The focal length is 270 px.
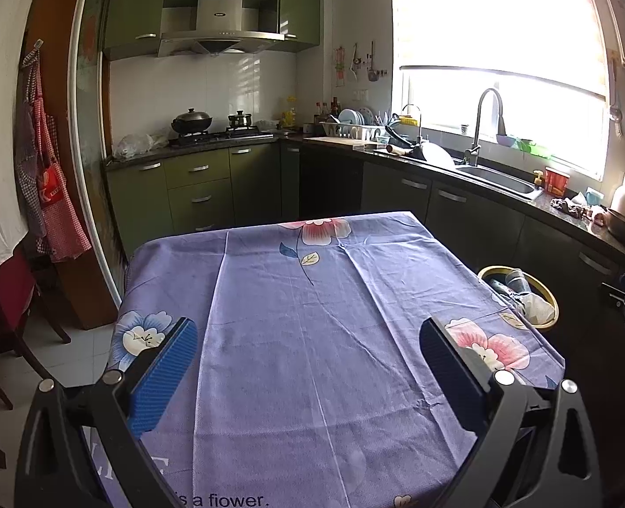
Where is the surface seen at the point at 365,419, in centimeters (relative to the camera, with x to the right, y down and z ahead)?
(5.5, 17.3, 23.9)

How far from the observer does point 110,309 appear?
1.137 meters

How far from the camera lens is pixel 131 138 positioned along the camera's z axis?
1.553 meters

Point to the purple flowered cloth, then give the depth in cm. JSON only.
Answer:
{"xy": [310, 310], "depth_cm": 39.4}

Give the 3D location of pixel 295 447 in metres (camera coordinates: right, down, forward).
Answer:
(-0.015, 0.187, 0.212)

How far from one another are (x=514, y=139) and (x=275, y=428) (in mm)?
1567

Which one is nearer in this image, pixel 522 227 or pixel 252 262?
pixel 252 262

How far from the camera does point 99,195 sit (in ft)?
3.841

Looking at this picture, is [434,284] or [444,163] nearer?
[434,284]

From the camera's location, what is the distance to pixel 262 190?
2001 mm

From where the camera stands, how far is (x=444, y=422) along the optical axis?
225 millimetres

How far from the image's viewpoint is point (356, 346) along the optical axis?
0.332m

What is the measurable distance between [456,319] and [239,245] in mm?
426

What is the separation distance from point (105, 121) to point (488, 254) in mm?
2512

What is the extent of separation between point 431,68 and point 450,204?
1087mm

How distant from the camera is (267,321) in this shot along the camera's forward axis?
14.58 inches

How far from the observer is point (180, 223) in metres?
1.754

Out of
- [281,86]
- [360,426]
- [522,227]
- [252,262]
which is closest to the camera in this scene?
[360,426]
